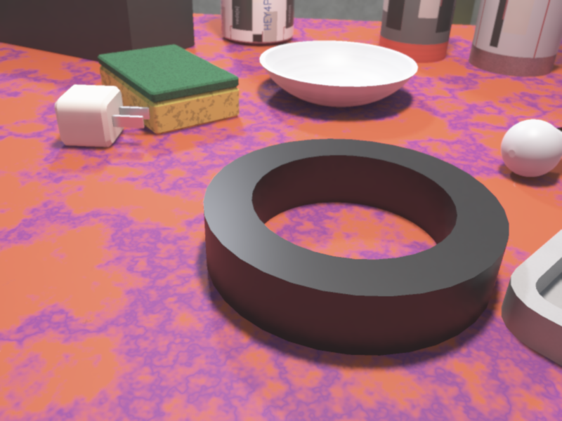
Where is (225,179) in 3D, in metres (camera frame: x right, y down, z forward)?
(-0.022, -0.012, 0.213)

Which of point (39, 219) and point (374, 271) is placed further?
point (39, 219)

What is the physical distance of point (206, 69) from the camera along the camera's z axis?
33.0 cm

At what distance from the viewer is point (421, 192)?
0.225 m

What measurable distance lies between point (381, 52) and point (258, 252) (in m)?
0.266

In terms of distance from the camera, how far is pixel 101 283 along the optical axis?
0.637ft

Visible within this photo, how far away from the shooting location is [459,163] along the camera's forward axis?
28.7 cm

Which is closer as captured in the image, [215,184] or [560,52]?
[215,184]

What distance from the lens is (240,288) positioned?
0.175 metres

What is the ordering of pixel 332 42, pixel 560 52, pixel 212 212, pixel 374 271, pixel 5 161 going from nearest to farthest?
pixel 374 271
pixel 212 212
pixel 5 161
pixel 332 42
pixel 560 52

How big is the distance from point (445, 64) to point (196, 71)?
0.733 feet

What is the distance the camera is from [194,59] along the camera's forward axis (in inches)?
13.66

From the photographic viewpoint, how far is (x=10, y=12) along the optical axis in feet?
1.446

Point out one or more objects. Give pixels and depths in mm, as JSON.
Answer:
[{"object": "charger", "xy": [95, 116], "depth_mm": 278}]

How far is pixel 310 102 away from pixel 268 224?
14.5 cm

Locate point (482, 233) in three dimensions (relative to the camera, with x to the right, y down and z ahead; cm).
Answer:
(6.9, 0.8, 18.5)

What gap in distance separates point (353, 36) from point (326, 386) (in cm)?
42.3

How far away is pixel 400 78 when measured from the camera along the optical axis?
33.2 centimetres
